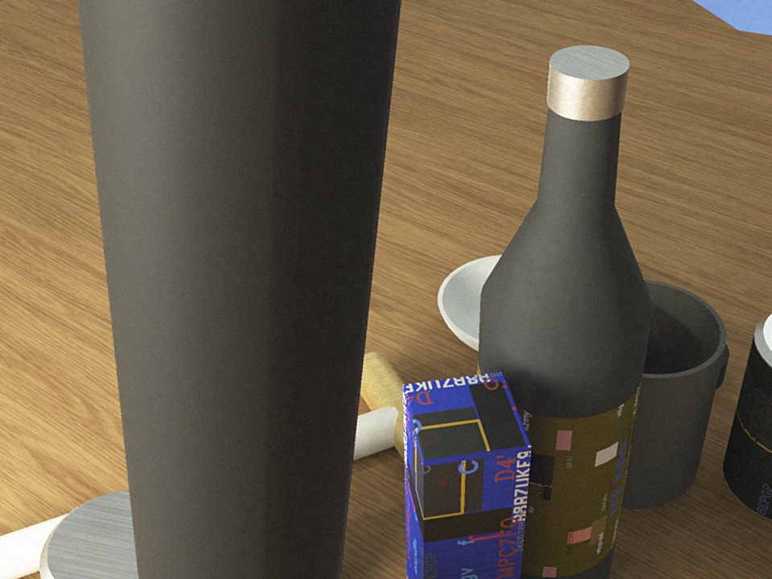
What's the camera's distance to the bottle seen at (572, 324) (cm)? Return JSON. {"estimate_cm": 44.3}
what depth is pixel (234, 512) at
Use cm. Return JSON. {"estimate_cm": 25.2}
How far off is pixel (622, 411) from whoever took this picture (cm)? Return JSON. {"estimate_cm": 47.8}
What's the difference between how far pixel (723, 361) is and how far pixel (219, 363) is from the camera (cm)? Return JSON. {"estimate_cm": 47.2}
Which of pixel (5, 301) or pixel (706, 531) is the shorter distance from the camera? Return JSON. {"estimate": "pixel (706, 531)"}
